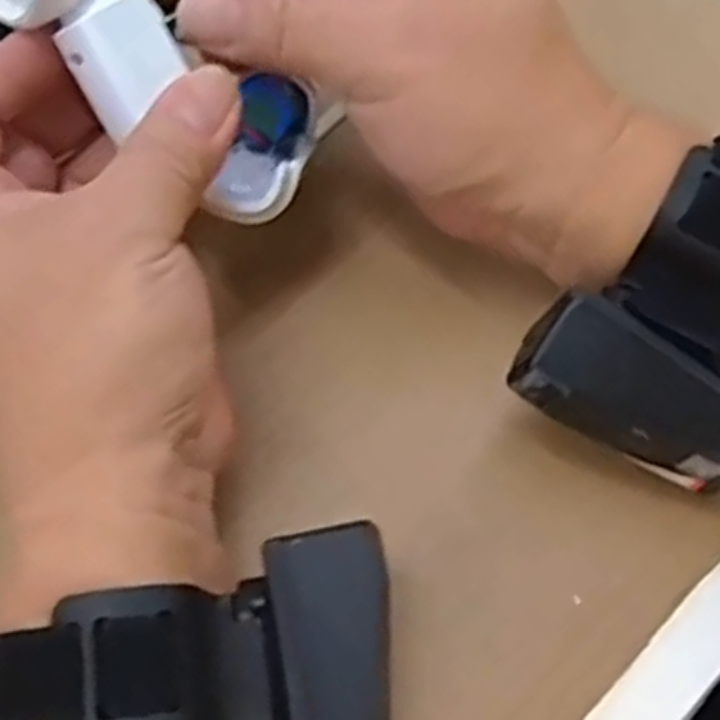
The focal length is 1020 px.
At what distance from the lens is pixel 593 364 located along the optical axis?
272 millimetres

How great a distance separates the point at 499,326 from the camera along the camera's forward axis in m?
0.335

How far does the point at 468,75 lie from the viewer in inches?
10.66

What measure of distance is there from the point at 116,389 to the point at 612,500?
0.508 ft

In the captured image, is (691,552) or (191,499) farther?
(691,552)

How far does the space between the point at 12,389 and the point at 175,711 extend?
82 mm

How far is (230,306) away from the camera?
1.119 feet

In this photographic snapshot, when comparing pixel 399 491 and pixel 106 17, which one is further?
pixel 399 491

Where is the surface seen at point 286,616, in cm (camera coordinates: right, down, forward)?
(-1.8, 6.2, 24.9)

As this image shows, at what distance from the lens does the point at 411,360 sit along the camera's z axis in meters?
0.338

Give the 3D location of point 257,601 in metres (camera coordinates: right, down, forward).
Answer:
(-0.025, 0.060, 0.254)

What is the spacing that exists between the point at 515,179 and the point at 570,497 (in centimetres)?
10.0

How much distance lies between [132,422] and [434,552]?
0.366ft

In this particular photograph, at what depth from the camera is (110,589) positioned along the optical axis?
232 millimetres

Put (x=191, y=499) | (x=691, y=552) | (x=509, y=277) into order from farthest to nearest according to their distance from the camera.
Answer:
(x=509, y=277) → (x=691, y=552) → (x=191, y=499)

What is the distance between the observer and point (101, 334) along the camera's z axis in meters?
0.239

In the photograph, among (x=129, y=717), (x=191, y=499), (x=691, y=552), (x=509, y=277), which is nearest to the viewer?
(x=129, y=717)

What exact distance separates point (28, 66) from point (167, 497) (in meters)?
0.129

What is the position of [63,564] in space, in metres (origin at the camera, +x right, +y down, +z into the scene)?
(-0.069, 0.047, 0.237)

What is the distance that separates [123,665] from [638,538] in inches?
6.19

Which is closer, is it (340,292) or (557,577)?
(557,577)

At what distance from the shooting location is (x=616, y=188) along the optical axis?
0.276 m

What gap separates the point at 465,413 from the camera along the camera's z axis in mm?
327
